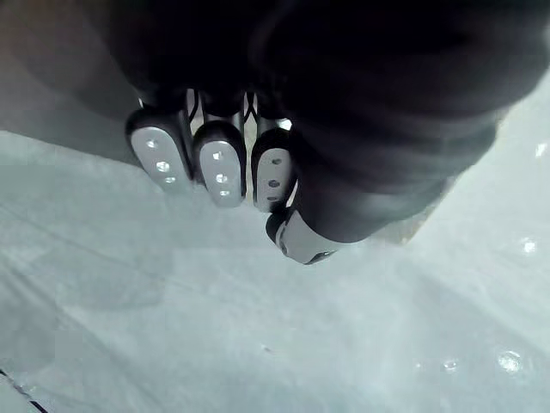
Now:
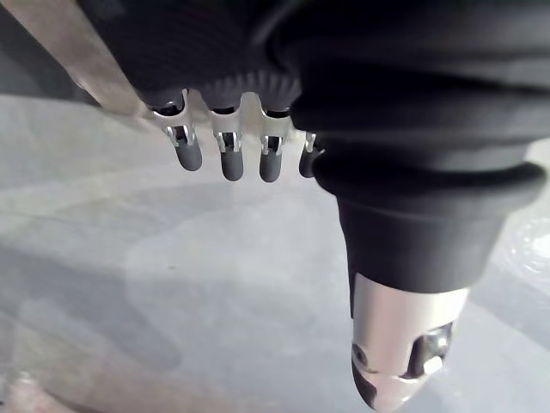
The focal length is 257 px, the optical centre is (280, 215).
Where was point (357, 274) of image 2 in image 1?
on the gripper
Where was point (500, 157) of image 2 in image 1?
moved
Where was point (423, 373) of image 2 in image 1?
on the gripper
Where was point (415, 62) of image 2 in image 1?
on the gripper
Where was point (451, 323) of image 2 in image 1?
on the gripper
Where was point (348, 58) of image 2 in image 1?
on the gripper
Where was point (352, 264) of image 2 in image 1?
on the gripper
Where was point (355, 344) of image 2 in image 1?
on the gripper
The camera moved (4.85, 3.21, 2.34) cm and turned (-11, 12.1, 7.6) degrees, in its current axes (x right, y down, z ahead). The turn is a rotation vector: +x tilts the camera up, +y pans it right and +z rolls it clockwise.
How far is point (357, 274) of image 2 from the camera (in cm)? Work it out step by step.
In image 1: it moves with the camera, so can't triangulate
Estimated depth: about 6.2 cm
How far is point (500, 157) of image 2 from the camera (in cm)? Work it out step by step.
In image 1: it moved, so can't triangulate
Estimated depth: about 4.2 cm
